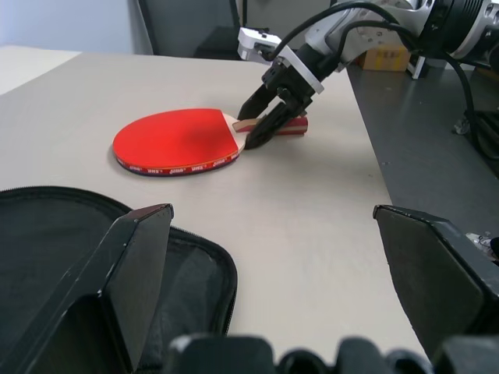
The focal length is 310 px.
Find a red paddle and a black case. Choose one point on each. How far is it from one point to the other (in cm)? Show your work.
Red paddle: at (188, 140), depth ≈ 38.2 cm
Black case: at (97, 298), depth ≈ 5.7 cm
Gap in the image plane ≈ 9.3 cm
Depth gap = 38.2 - 5.7 = 32.5 cm
Distance = sqrt(gap in the image plane^2 + depth gap^2) = sqrt(9.3^2 + 32.5^2) = 33.8 cm
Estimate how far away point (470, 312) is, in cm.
6.2
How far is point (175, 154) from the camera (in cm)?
35.6
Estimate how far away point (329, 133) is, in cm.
41.8
